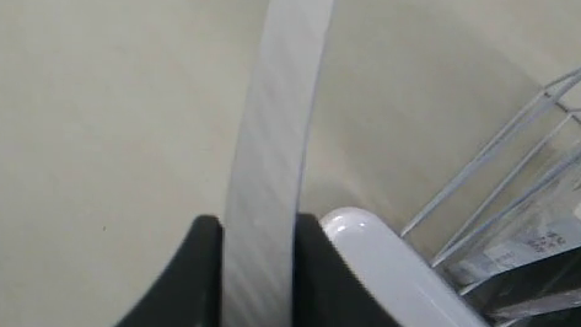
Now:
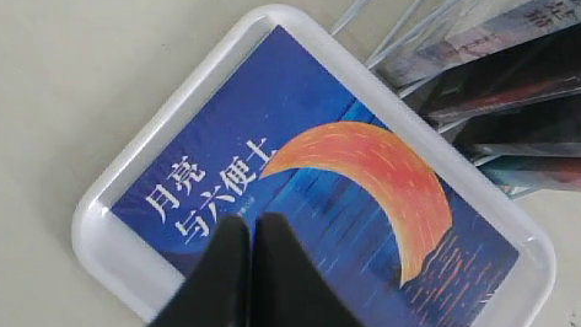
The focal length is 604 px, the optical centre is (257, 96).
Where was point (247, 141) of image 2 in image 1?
hidden
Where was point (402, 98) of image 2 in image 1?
[462, 297]
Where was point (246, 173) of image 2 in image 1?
out of view
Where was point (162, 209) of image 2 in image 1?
out of view
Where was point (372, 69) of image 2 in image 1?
[437, 267]
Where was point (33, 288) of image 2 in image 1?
out of view
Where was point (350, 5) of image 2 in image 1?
[419, 212]
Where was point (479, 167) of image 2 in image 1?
out of view
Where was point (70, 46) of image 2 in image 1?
hidden
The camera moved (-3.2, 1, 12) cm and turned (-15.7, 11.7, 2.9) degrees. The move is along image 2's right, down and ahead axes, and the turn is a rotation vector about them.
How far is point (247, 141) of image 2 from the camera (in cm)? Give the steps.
In image 1: hidden, so can't triangulate
Depth ≈ 36.0 cm
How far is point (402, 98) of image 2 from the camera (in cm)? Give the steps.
In image 1: (462, 297)
Lens distortion: small
With the camera's turn undone = (462, 297) rotated by (15.7, -11.7, -2.9) degrees = (330, 113)
Parallax in x = 330 - 402 = -72 px
Pixels from centre = 330 - 257 = 73 px
Depth = (focal length * move right - pixels from centre * move ahead) / parallax = (604 * (-3.2) - 73 * 12) / (-72) = (-1932.8 - 876) / (-72) = -2808.8 / (-72) = 39.0 cm
